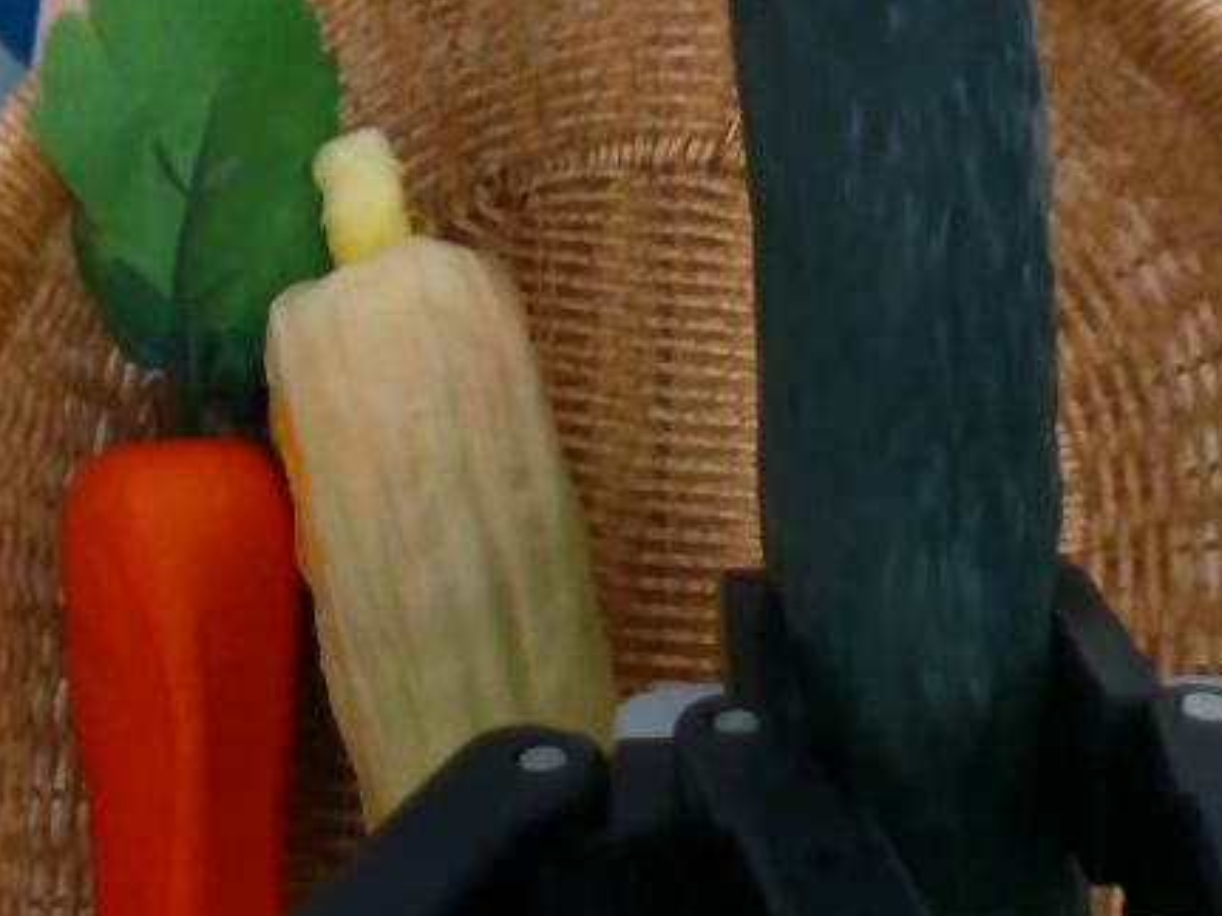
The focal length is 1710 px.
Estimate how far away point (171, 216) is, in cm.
32.0
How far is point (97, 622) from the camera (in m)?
0.318
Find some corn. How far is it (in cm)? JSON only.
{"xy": [438, 531], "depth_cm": 30.3}
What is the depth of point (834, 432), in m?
0.161
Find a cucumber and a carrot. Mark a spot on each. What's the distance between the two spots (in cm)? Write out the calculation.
Cucumber: pixel (900, 361), depth ≈ 15.7 cm
Carrot: pixel (177, 701), depth ≈ 31.2 cm
Difference across the image ≈ 11.9 cm
Depth difference = 31.2 - 15.7 = 15.5 cm
Straight-line distance = sqrt(difference across the image^2 + depth difference^2) = sqrt(11.9^2 + 15.5^2) = 19.5 cm
